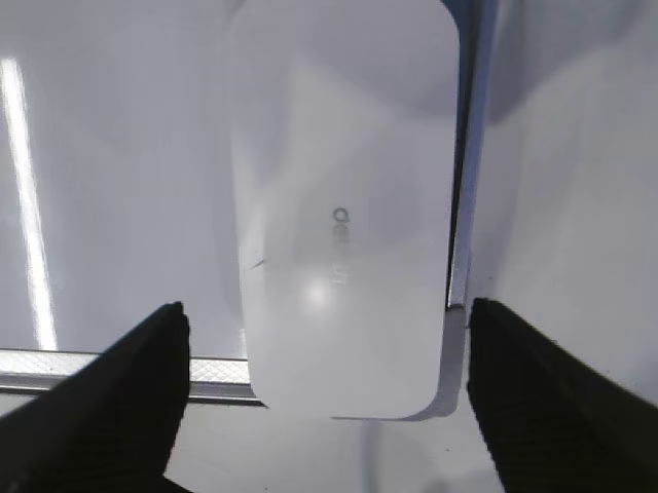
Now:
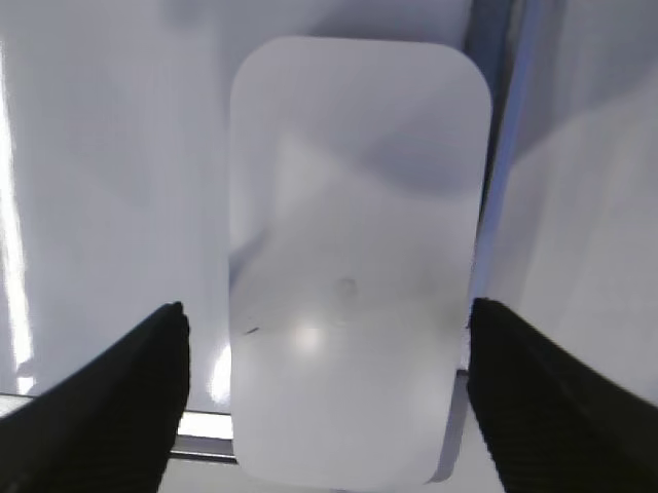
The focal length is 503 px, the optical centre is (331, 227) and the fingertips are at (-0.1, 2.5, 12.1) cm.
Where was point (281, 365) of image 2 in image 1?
[287, 298]
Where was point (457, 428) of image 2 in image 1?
[453, 364]
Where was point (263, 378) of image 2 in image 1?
[272, 311]
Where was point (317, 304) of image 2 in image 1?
[315, 238]
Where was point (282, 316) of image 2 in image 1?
[285, 251]
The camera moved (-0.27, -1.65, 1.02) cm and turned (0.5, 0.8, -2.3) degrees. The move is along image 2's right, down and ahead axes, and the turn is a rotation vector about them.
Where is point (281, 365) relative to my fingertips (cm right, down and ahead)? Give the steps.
Match in image 1: (287, 298)
Lens distortion: small
Corrected for the turn = (287, 298) rotated by (-0.5, -0.8, 2.3) degrees = (277, 301)
Disparity in y = 301 − 365 = -64 px
Pixels from centre = 301 − 227 = 74 px
Depth = (focal length × move down − pixels from centre × move ahead) ÷ disparity = (503 × (-1.65) − 74 × 1.02) ÷ (-64) = (-829.95 − 75.48) ÷ (-64) = -905.43 ÷ (-64) = 14.1 cm
Right of the camera = (x − centre x) × depth ÷ focal length = (281 − 331) × 14.1 ÷ 503 = -1.4 cm
Down from the camera = (y − centre y) × depth ÷ focal length = (365 − 227) × 14.1 ÷ 503 = 3.9 cm
Offset = (right, down, depth) − fingertips = (-1.4, 3.9, 14.1) − (-0.1, 2.5, 12.1) = (-1.3, 1.4, 2.0) cm
Would closing now pinch that exact spot? no
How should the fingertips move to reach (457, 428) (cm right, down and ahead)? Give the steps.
Match in image 1: (453, 364)
Lens distortion: small
Corrected for the turn = (453, 364) rotated by (-0.5, -0.8, 2.3) degrees = (440, 373)
Disparity in y = 373 − 428 = -55 px
Pixels from centre = 373 − 227 = 146 px
Depth = (focal length × move down − pixels from centre × move ahead) ÷ disparity = (503 × (-1.65) − 146 × 1.02) ÷ (-55) = (-829.95 − 148.92) ÷ (-55) = -978.87 ÷ (-55) = 17.8 cm
Right of the camera = (x − centre x) × depth ÷ focal length = (457 − 331) × 17.8 ÷ 503 = 4.5 cm
Down from the camera = (y − centre y) × depth ÷ focal length = (428 − 227) × 17.8 ÷ 503 = 7.1 cm
Offset = (right, down, depth) − fingertips = (4.5, 7.1, 17.8) − (-0.1, 2.5, 12.1) = (4.6, 4.6, 5.7) cm
Would closing now pinch that exact spot? no
